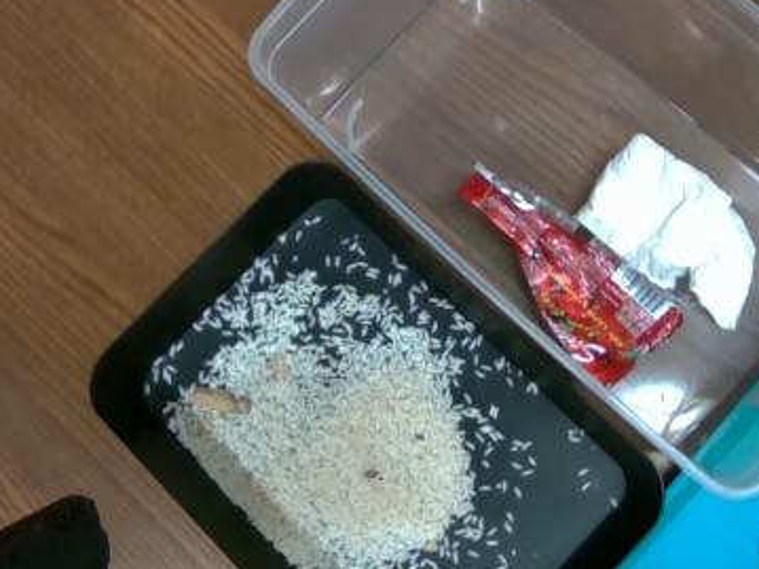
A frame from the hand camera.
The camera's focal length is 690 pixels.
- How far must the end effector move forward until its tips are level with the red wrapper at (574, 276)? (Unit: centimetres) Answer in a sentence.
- It's 26.2 cm.
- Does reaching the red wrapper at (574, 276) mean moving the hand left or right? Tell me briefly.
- right
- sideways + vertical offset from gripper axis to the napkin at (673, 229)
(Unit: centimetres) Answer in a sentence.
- The alignment correction needed for the napkin at (673, 229) in the gripper frame is 12.7 cm right and 5.9 cm down.
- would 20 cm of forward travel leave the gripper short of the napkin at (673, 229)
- Yep.
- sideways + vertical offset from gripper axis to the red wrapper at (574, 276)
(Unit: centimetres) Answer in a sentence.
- Move the gripper 7.2 cm right and 8.0 cm down.
